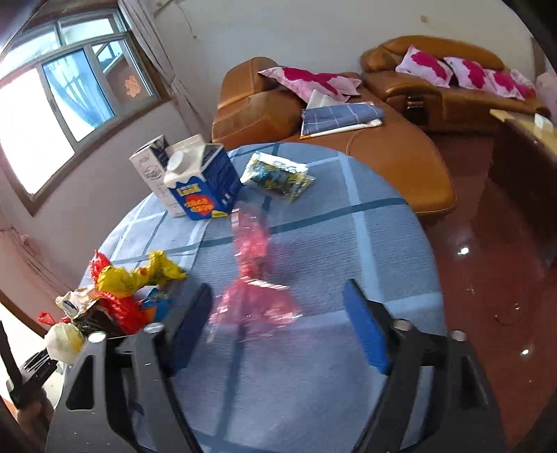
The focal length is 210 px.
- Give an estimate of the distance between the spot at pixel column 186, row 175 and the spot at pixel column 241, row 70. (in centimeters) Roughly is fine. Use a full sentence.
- The actual distance between the spot at pixel column 186, row 175 and the spot at pixel column 241, row 70 is close to 132 cm.
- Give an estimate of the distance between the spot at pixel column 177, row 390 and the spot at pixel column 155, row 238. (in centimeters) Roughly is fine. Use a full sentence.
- The actual distance between the spot at pixel column 177, row 390 and the spot at pixel column 155, row 238 is close to 25 cm.
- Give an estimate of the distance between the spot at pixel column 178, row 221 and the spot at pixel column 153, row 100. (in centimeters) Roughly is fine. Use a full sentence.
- The actual distance between the spot at pixel column 178, row 221 and the spot at pixel column 153, row 100 is close to 225 cm.
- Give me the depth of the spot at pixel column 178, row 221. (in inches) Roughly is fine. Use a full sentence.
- Along the camera's viewing axis, the spot at pixel column 178, row 221 is 13 in out.
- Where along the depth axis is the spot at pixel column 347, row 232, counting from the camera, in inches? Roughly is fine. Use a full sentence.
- The distance between the lens and the spot at pixel column 347, row 232 is 7 in.
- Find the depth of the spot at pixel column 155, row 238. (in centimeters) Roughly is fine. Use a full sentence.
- Seen from the camera, the spot at pixel column 155, row 238 lies at a depth of 32 cm.
